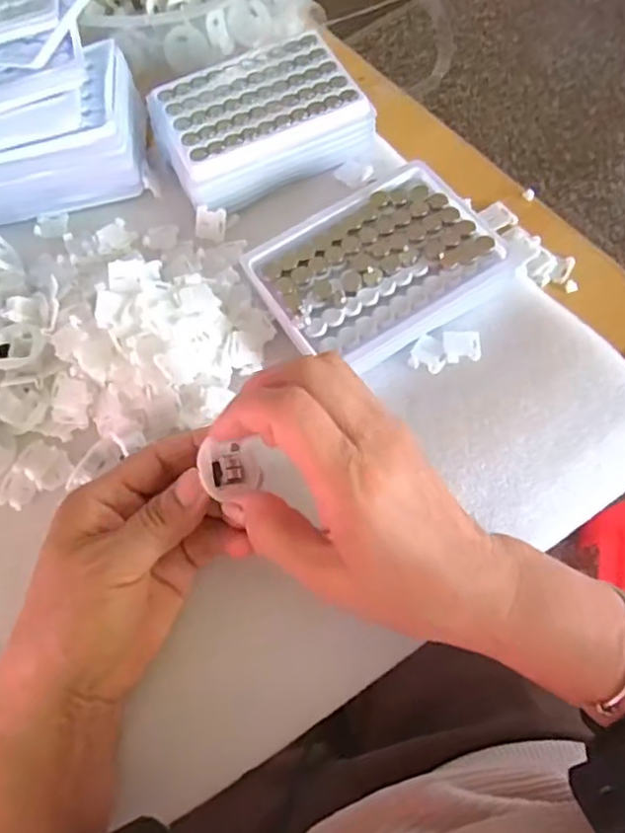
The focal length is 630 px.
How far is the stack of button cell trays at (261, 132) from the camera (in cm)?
42.1
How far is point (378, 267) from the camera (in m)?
0.353
